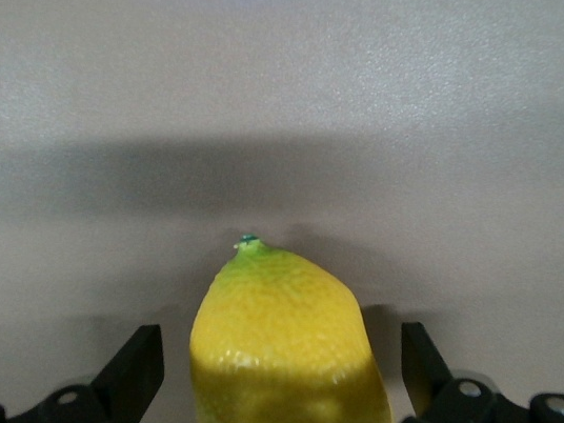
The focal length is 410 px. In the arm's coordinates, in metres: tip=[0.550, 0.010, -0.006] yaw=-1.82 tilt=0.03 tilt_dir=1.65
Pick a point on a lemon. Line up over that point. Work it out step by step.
Lemon: pixel (281, 349)
Spot straight below the gripper: (282, 329)
Error right in the image ≈ 0.004 m
Error up in the image ≈ 0.021 m (as if seen from straight overhead; perspective puts the point's pixel below the landing spot)
Image right, in the arm's axes = (cos(yaw), sin(yaw)) = (cos(-1.82), sin(-1.82)) = (-0.247, -0.969)
Image up, in the arm's axes = (-sin(yaw), cos(yaw)) = (0.969, -0.247)
Move = error right × image right + error up × image up = 0.004 × (-0.247, -0.969) + 0.021 × (0.969, -0.247) = (0.019, -0.009) m
Target = tip + move = (0.550, 0.010) + (0.019, -0.009) = (0.569, 0.001) m
Length of the move = √(0.019² + (-0.009)²) = 0.021 m
Already lined up (within 0.02 m)? 0.021 ≥ 0.02, so no
